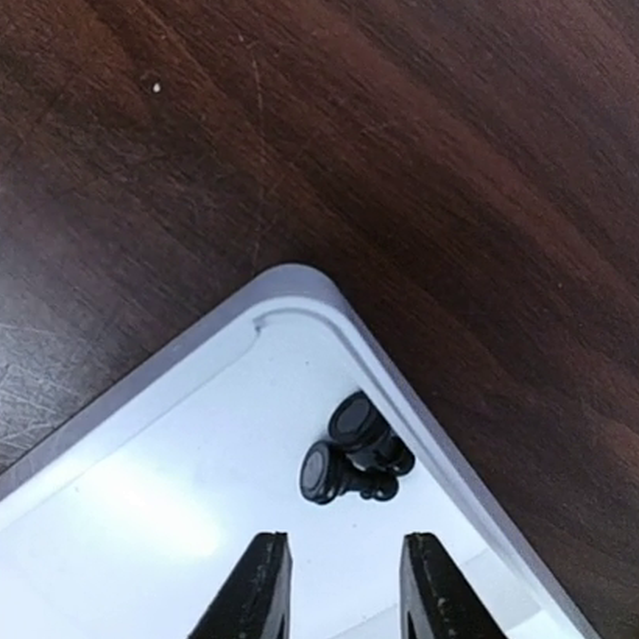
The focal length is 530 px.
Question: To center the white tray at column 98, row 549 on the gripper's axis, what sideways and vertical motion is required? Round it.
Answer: 7 centimeters left, then 4 centimeters down

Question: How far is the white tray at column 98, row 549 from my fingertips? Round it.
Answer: 8 centimeters

